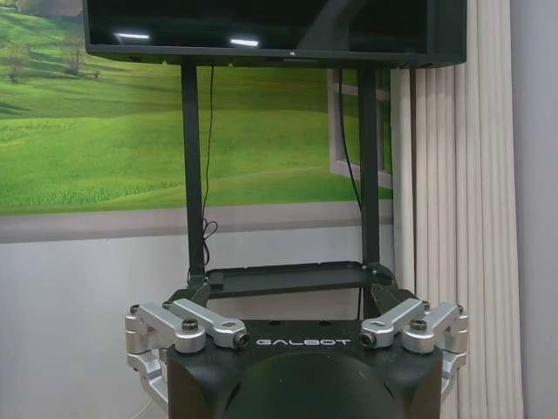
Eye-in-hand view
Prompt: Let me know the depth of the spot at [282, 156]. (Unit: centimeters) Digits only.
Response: 109.7

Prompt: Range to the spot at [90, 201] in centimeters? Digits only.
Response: 104.1

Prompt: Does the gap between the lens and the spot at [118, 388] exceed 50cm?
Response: Yep

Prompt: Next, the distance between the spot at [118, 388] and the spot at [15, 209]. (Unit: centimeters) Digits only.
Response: 64.0

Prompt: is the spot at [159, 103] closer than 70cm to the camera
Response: Nope

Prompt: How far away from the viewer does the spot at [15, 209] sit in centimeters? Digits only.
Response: 101.8

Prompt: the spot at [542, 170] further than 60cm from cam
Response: Yep

